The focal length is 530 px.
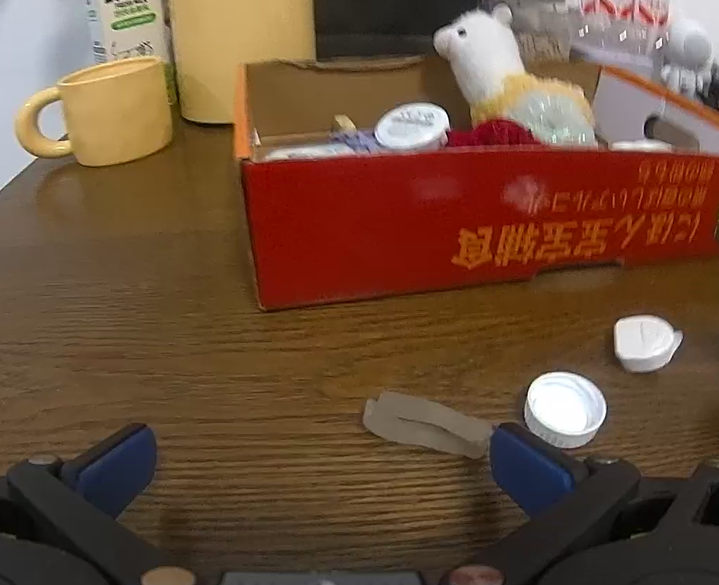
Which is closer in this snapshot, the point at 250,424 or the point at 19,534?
the point at 19,534

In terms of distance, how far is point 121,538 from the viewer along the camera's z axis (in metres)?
0.066

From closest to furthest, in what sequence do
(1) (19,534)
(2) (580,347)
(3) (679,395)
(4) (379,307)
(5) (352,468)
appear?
(1) (19,534) < (5) (352,468) < (3) (679,395) < (2) (580,347) < (4) (379,307)

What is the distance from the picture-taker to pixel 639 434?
0.171 metres

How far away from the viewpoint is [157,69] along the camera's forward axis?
0.392 m

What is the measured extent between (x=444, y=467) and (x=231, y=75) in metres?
0.398

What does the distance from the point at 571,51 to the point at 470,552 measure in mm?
645

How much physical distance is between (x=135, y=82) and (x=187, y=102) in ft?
0.315

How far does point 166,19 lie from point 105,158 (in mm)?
221

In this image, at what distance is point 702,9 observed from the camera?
62.4cm

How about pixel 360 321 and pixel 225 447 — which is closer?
pixel 225 447

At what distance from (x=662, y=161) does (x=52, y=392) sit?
11.68 inches

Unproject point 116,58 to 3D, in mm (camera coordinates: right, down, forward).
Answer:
(-259, -256, 484)

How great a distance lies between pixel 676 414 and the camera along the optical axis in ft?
0.585

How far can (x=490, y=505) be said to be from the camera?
152mm

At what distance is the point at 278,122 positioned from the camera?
401mm

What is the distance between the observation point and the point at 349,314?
0.759 ft

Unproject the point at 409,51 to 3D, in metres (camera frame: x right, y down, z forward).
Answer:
(0.061, -0.280, 0.565)

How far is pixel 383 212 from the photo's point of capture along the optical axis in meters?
0.210

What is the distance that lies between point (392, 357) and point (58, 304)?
0.171 meters

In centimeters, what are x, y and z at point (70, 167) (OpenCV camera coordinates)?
(-25.1, -11.0, 40.1)

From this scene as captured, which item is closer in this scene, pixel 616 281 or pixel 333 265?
pixel 333 265

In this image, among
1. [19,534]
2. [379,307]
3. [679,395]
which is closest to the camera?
[19,534]
